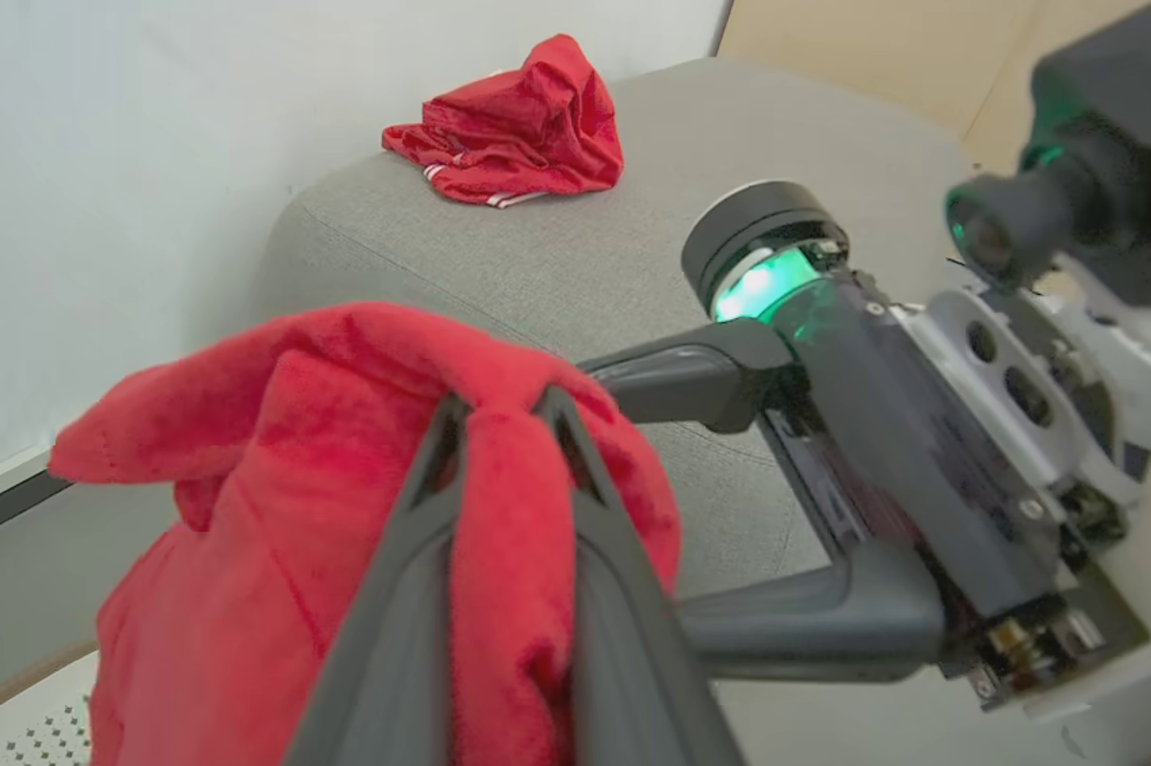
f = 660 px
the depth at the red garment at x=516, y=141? 595 millimetres
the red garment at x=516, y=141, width 114 millimetres
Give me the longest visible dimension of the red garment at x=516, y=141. 177 millimetres
